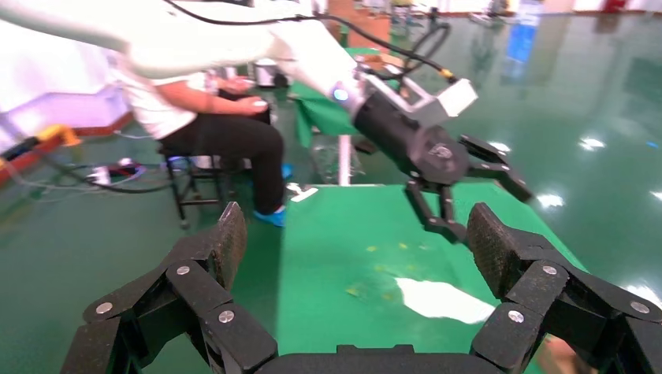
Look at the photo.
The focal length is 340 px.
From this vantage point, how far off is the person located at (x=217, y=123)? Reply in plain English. The range from the camera to the person located at (x=217, y=123) is 1.26 m.
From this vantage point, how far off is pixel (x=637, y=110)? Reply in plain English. The range from the camera to pixel (x=637, y=110) is 3.02 m.
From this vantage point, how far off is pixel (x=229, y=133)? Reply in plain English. The range from the camera to pixel (x=229, y=133) is 1.29 m.
